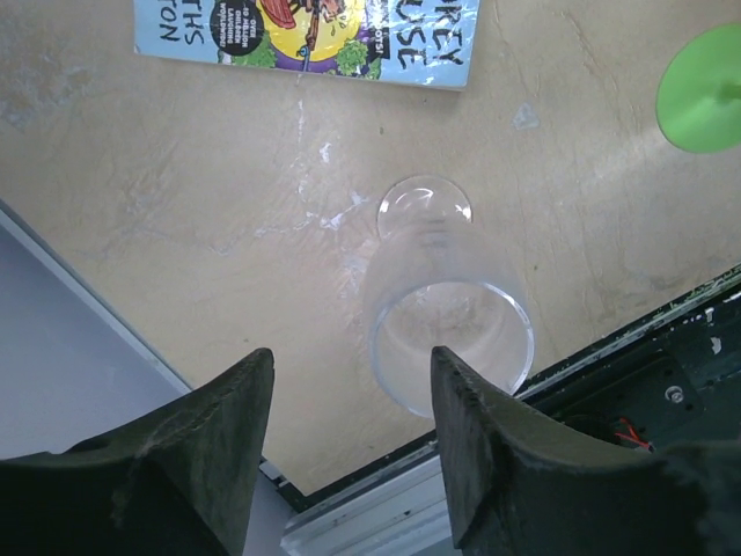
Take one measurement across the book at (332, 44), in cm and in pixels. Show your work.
Real span ≈ 19.8 cm
Endpoints: (136, 44), (472, 44)
Apparent span = 472 − 136 = 336 px
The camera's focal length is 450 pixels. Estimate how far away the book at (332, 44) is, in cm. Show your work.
Distance = focal length × real span ÷ apparent span = 450 × 19.8 ÷ 336 = 26.5 cm
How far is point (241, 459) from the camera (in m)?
0.108
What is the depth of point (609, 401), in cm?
36.4
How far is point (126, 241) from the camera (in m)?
0.340
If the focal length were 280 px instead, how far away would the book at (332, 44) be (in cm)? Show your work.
Distance = focal length × real span ÷ apparent span = 280 × 19.8 ÷ 336 = 16.5 cm
